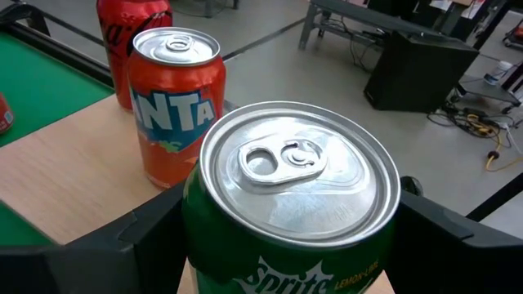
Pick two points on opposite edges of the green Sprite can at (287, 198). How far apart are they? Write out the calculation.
Actual size ~ 6.1 cm
Edges: (184, 198), (399, 198)
Size in pixels = 399 - 184 = 215 px
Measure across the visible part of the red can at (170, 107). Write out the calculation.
Actual size ~ 5.9 cm
Edges: (133, 107), (222, 107)
Size in pixels = 222 - 133 = 89 px
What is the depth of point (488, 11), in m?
2.452
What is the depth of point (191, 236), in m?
0.074
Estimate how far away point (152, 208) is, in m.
0.075
